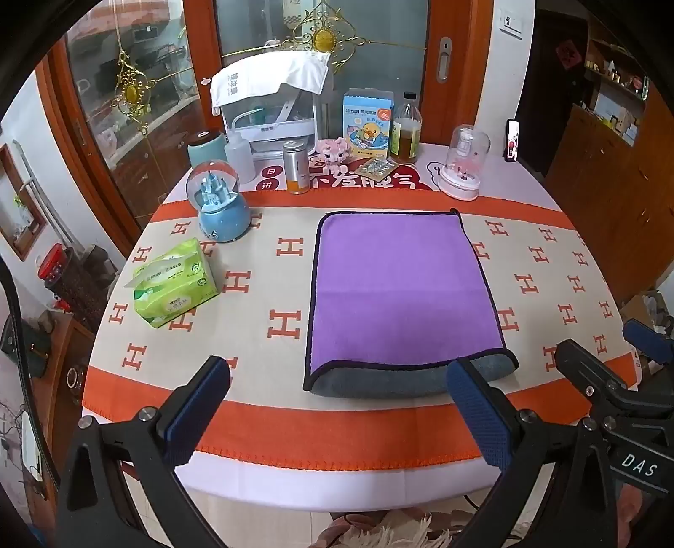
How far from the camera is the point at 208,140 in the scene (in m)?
0.492

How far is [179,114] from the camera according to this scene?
4.458 feet

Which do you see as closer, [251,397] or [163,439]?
[163,439]

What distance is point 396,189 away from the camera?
1.787 ft

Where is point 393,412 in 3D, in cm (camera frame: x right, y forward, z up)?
(7.1, 28.6, -15.6)

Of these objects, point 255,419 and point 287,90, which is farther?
point 287,90

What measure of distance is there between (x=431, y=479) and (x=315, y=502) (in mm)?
139

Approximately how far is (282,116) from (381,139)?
260mm

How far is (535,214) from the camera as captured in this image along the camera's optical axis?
1.695 ft

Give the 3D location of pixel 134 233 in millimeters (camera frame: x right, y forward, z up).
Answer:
(-1055, 1037, 273)

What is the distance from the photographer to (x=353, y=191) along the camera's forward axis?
1.767 ft

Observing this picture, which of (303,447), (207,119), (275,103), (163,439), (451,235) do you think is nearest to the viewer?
(163,439)

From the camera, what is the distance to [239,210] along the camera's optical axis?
430 millimetres

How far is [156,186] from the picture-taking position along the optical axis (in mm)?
1236

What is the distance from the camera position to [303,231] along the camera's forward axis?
18.40 inches

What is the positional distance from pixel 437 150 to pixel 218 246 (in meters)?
0.683

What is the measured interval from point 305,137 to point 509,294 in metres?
0.593
